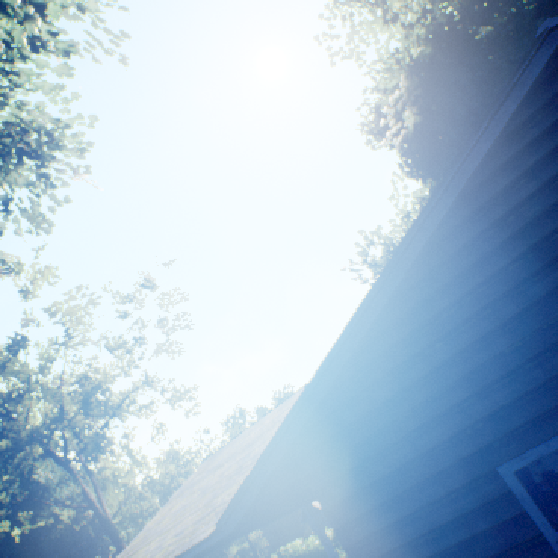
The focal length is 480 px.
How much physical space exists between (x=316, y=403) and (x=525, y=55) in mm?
4184

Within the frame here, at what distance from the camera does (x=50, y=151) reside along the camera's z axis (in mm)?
22656

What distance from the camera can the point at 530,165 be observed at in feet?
17.7

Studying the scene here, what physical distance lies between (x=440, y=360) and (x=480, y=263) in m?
1.15

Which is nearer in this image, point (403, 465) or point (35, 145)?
point (403, 465)

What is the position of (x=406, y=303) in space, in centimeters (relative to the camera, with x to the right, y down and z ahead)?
(149, 31, 585)

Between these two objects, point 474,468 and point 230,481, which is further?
point 230,481

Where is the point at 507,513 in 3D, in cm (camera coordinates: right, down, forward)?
(231, 241, 499)

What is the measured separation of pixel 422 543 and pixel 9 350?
1802 cm

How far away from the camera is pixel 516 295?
5269 millimetres

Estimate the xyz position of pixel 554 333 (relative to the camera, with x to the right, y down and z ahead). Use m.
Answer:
(2.75, 0.57, 5.04)

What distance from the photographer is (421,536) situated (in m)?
5.37

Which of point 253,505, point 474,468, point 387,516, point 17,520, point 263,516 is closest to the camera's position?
point 474,468

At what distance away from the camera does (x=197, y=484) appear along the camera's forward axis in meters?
10.3

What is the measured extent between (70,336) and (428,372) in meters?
17.9

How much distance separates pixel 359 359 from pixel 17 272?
18101 millimetres

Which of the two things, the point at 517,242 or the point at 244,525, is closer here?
the point at 517,242

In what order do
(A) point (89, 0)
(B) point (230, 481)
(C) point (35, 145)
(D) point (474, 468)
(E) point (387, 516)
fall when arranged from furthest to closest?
1. (C) point (35, 145)
2. (A) point (89, 0)
3. (B) point (230, 481)
4. (E) point (387, 516)
5. (D) point (474, 468)

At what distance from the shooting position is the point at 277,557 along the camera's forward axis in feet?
197

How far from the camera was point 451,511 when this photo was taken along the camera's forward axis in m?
5.25

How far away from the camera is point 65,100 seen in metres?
21.6

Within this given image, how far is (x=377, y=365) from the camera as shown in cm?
592

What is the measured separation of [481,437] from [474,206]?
2.53 m
